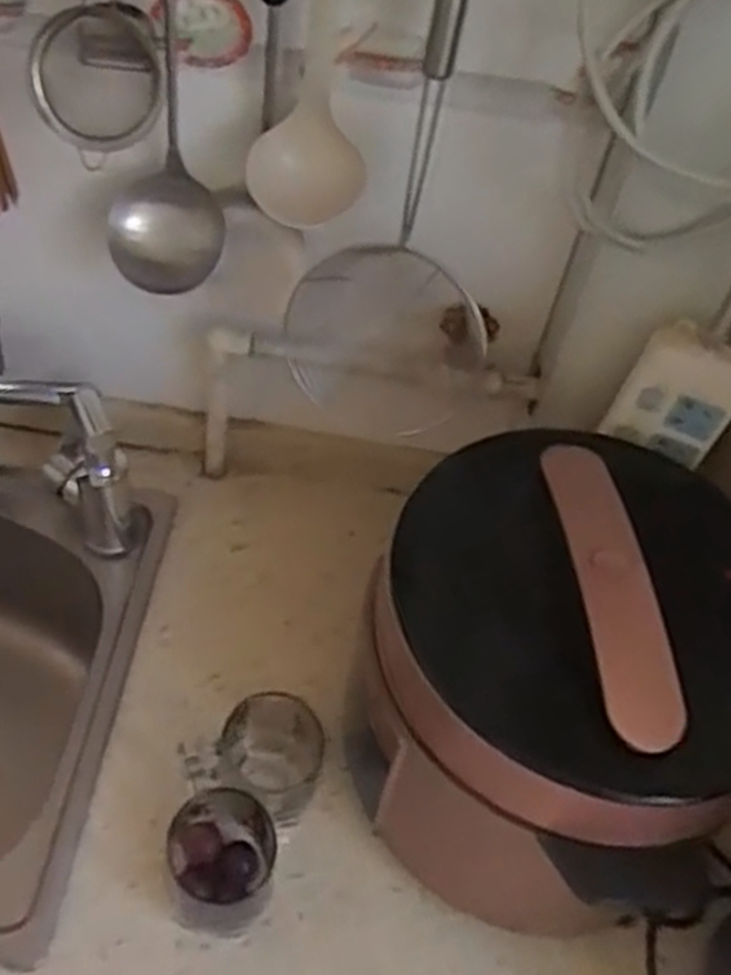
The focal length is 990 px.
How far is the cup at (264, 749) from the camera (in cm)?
74.7
